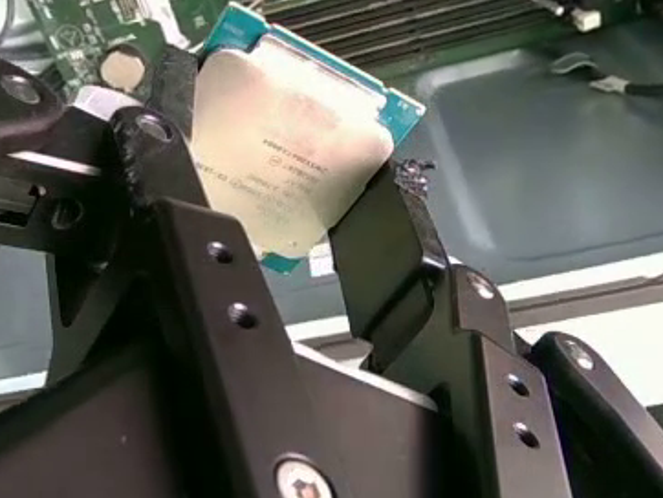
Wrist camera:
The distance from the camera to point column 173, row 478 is 2.6 in.
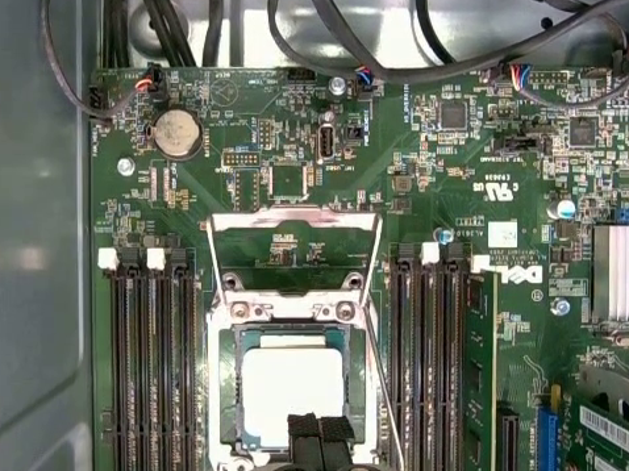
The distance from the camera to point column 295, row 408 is 8.9 in.
